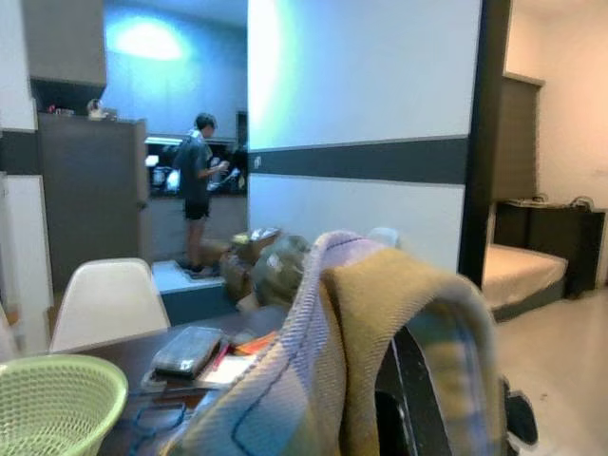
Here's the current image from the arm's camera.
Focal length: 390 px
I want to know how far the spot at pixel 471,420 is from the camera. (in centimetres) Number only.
10.1
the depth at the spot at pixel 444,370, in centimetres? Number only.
10.7
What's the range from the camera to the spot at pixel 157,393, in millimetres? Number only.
658
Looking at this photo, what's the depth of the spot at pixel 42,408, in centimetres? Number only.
54.6
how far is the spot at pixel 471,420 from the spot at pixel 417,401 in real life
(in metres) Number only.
0.035
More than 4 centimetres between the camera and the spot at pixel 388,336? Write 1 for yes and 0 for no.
1
